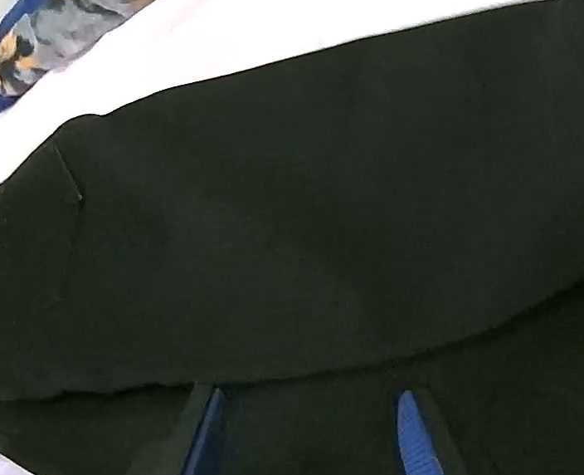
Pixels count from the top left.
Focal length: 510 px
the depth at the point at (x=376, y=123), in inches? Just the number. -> 8.3
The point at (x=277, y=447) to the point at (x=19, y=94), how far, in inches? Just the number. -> 23.6
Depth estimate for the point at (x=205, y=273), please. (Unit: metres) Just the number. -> 0.227
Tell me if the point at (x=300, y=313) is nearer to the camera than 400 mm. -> Yes.
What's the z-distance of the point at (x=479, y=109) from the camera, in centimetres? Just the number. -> 18.5
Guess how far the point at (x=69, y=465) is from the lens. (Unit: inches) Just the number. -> 9.2
